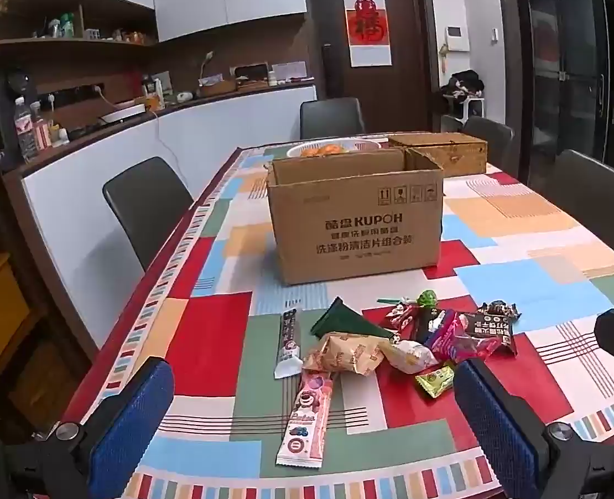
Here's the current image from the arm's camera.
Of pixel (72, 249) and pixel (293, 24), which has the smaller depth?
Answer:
pixel (72, 249)
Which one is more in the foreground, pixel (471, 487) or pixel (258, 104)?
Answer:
pixel (471, 487)
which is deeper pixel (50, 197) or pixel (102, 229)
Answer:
pixel (102, 229)
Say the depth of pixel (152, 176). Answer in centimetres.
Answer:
108.6
